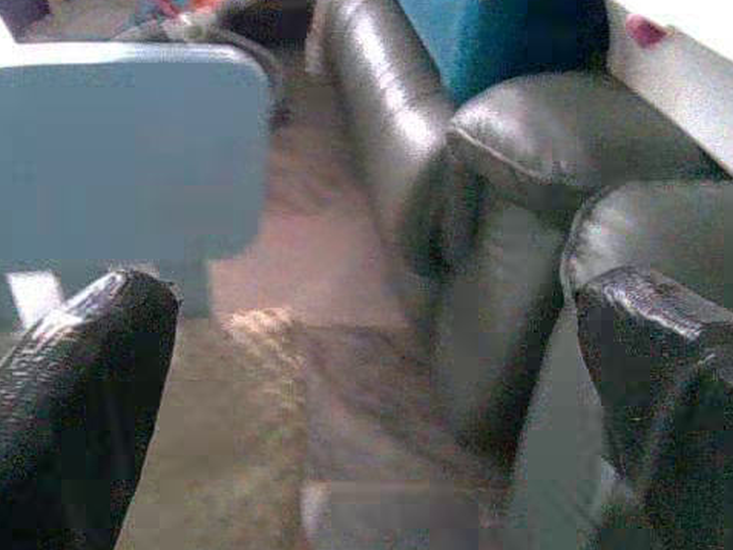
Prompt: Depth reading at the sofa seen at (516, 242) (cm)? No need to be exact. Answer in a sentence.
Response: The camera is separated from the sofa seen at (516, 242) by 62 cm.

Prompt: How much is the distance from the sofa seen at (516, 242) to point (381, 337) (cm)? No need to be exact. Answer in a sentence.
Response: Measured in 3D, the distance from the sofa seen at (516, 242) to point (381, 337) is 49 cm.

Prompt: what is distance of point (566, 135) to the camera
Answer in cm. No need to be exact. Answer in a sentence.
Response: Point (566, 135) is at a depth of 54 cm.

